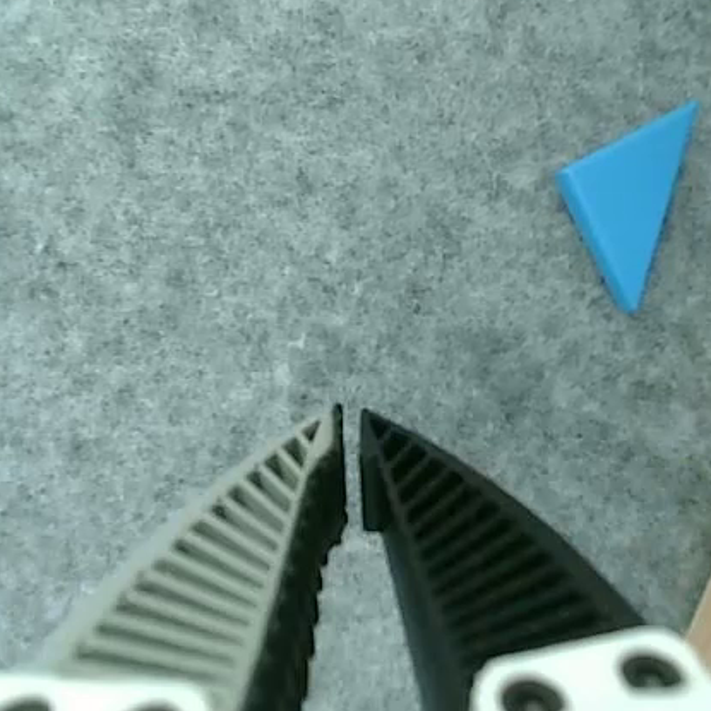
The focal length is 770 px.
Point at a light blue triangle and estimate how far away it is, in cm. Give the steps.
Pixel: (629, 204)
Endpoints: (558, 175), (668, 209)
Size in pixels = sqrt((668 - 558)^2 + (209 - 175)^2) = 115 px
Real size ≈ 2.5 cm
Distance from the camera = focal length * real size / size in pixels = 770 * 2.5 / 115 = 16.7 cm
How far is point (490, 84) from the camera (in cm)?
17.3
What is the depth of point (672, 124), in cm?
17.0
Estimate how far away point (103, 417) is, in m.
0.17
